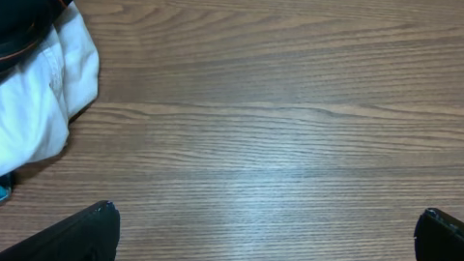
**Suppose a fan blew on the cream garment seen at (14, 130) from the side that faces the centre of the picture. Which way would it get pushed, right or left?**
left

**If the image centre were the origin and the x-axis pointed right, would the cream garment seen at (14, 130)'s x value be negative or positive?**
negative

